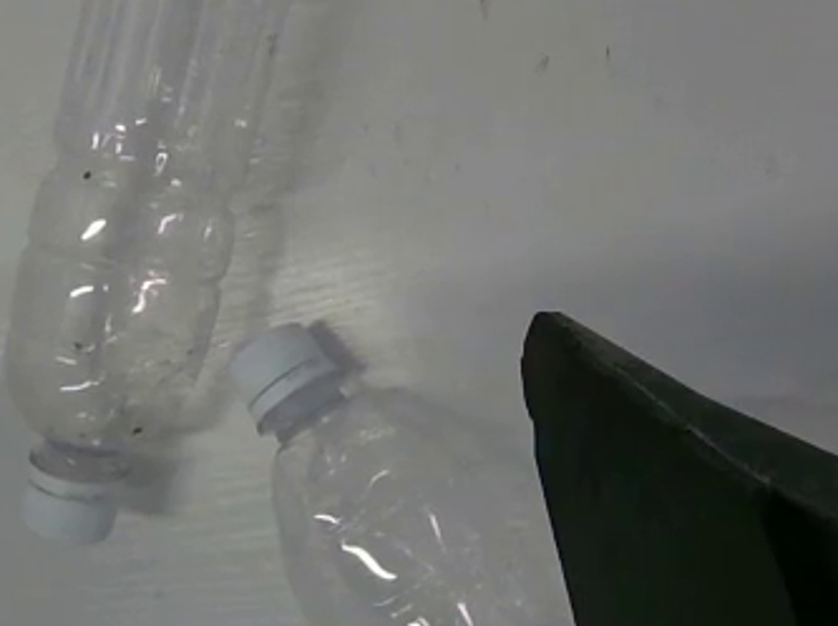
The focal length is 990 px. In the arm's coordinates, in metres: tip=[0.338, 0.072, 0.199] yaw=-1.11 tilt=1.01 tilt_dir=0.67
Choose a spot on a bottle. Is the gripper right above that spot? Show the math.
Bottle: pixel (187, 1)
Where the gripper would land: (434, 325)
Gap right in the image ~ -0.071 m
Gap up in the image ~ 0.104 m
Image right, in the arm's axes = (cos(yaw), sin(yaw)) = (cos(-1.11), sin(-1.11)) = (0.445, -0.896)
Image up, in the arm's axes = (-sin(yaw), cos(yaw)) = (0.896, 0.445)
Move = gap right * image right + gap up * image up = -0.071 * (0.445, -0.896) + 0.104 * (0.896, 0.445) = (0.062, 0.110) m
New position = tip + move = (0.338, 0.072) + (0.062, 0.110) = (0.400, 0.182) m
Length of the move = sqrt(0.062**2 + 0.110**2) = 0.126 m
Lined up (within 0.02 m)? 0.126 >= 0.02, so no
